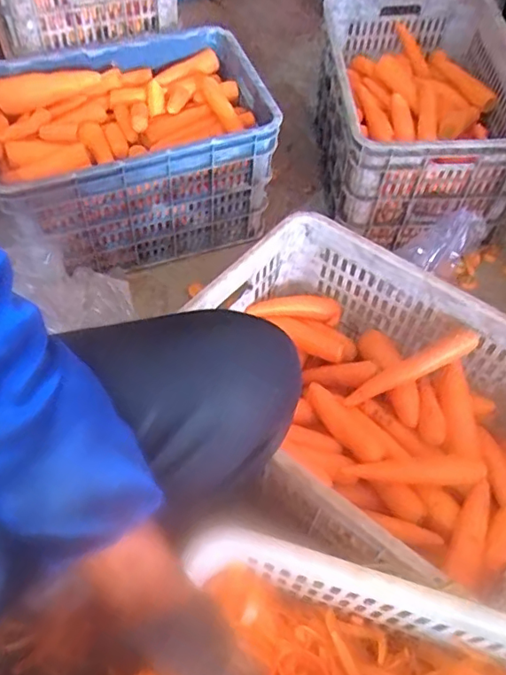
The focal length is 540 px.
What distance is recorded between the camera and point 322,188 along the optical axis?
1.28 m

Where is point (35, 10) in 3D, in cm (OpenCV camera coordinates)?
(-40.9, -61.1, 103.2)

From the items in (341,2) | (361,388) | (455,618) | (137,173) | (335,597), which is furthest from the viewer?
(341,2)

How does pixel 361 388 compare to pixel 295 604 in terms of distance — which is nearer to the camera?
pixel 295 604

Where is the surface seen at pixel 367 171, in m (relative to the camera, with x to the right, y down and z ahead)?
(0.206, -0.299, 1.020)

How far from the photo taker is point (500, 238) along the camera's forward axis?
124.0cm

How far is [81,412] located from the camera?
1.226 ft

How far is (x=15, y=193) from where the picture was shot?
0.90 meters

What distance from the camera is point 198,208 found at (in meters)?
1.08

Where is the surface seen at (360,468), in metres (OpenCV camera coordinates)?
(0.143, 0.176, 0.718)

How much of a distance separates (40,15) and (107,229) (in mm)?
421

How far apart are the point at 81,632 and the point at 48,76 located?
100.4 cm

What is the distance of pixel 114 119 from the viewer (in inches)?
42.17

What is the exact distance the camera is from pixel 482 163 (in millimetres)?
1004

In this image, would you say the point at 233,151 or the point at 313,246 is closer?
the point at 313,246

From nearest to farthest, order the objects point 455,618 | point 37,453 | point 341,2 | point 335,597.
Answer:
point 37,453
point 455,618
point 335,597
point 341,2

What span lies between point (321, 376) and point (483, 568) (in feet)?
1.16

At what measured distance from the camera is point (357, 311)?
0.92m

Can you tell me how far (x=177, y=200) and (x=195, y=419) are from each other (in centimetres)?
70.8

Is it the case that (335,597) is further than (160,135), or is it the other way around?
(160,135)

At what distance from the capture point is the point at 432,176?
1.04 m

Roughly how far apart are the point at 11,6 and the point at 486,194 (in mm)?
968

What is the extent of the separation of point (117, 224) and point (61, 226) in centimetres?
10.3
